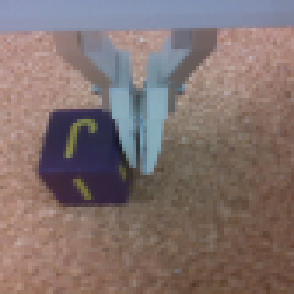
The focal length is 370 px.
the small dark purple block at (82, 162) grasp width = 1.4 inches
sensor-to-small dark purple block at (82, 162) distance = 6.4 inches
